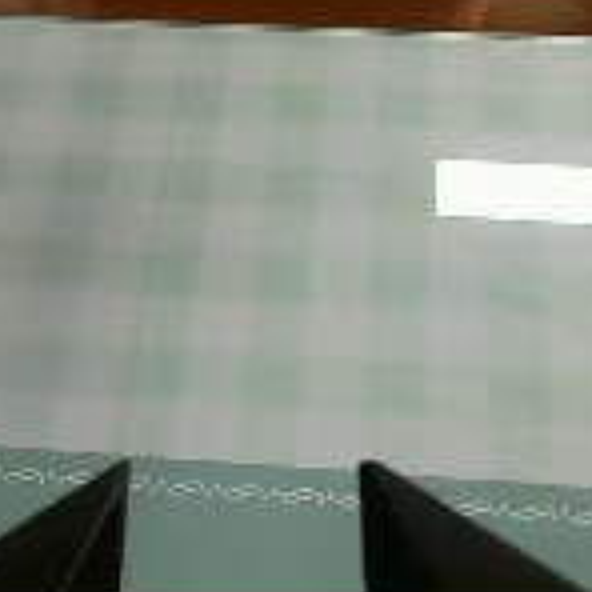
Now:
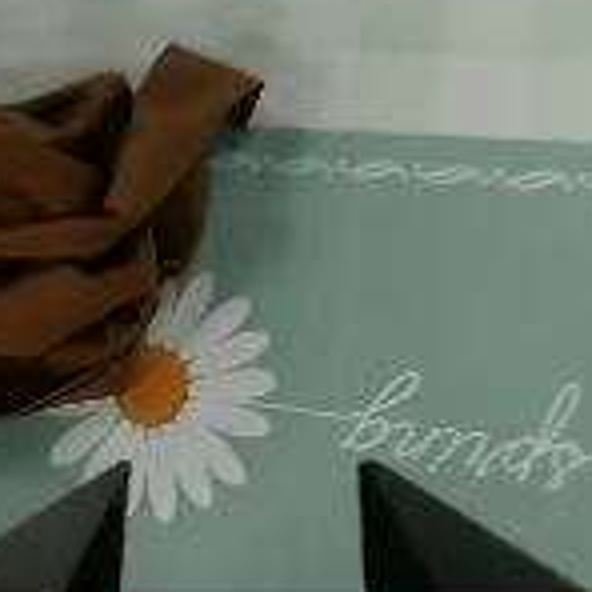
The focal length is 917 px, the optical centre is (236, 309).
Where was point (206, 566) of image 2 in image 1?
out of view
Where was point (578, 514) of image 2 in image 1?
out of view
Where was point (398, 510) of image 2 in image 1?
on the gripper
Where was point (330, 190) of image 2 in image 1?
hidden
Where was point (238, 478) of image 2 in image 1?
out of view
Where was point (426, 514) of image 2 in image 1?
on the gripper
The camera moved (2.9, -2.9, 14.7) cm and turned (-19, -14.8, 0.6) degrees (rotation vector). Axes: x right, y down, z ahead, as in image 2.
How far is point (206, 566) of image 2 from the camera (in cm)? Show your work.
Same point in image 1: out of view, so can't triangulate
Estimated depth ≈ 40.9 cm
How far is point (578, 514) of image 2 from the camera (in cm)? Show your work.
Same point in image 1: out of view, so can't triangulate
Estimated depth ≈ 36.7 cm
